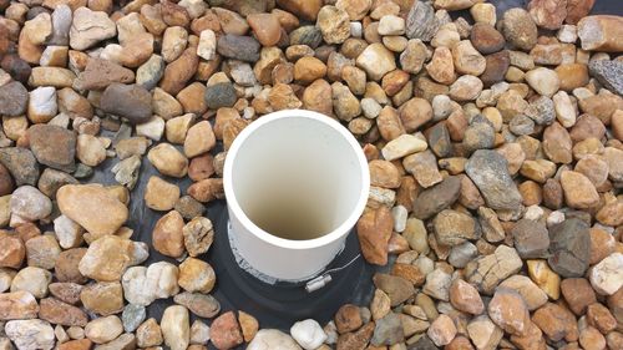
<question>What's the depth of the brown rock at (375, 234) in this frame in centimeters?</question>
<answer>~89.0 cm</answer>
<question>need width of the white pvc pipe at (293, 192)
In centimeters, please.</question>
<answer>~11.8 cm</answer>
<question>Please, the length of the gray rock at (494, 179) in centimeters?</question>
<answer>~6.2 cm</answer>
<question>Give me the depth of the white rock at (150, 283). In centimeters, please.</question>
<answer>~87.1 cm</answer>
<question>Give your best guess for how wide the brown rock at (375, 234) is. In centimeters, please.</question>
<answer>~2.9 cm</answer>
<question>What gripper opening do I need for the rock at (92, 208) in centimeters?</question>
<answer>~3.8 cm</answer>
